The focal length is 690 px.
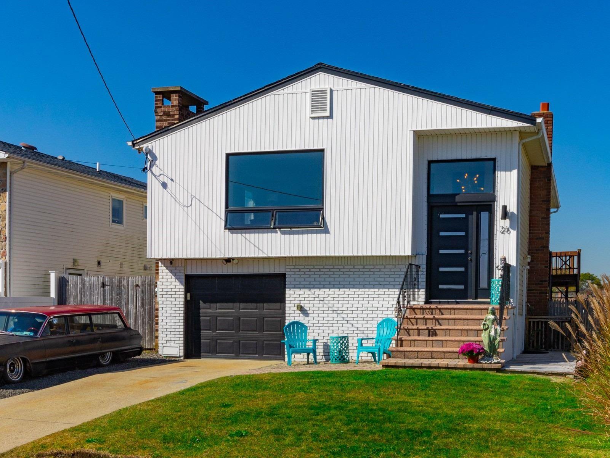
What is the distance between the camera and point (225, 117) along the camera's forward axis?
1566cm

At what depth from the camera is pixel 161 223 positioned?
1600 cm

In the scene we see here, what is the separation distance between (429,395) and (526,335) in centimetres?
855

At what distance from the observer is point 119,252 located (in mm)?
23754

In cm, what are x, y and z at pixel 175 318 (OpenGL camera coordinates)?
(-304, -209, -1616)

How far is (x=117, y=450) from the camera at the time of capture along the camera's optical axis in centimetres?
724

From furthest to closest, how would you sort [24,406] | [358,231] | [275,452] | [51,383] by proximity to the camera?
[358,231] > [51,383] > [24,406] > [275,452]

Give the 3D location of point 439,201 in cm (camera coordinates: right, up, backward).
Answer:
(284, 58, -1450)

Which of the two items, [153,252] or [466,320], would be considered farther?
[153,252]

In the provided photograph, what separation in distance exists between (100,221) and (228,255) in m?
9.08

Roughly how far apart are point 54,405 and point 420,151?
8685 millimetres

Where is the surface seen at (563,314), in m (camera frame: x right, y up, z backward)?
(7.13, -2.35, -18.82)

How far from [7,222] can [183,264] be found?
19.8 feet

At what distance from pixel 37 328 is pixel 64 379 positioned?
117cm

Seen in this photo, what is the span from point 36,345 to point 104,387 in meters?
2.02

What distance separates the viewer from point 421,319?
13.4 metres

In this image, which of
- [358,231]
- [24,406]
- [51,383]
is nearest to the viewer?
[24,406]

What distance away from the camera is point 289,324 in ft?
47.3

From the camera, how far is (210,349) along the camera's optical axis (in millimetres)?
15975

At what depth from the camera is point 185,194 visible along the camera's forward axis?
15.9 metres

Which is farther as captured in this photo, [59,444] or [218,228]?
[218,228]

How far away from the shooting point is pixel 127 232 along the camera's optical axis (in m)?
24.3

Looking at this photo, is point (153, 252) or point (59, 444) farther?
point (153, 252)
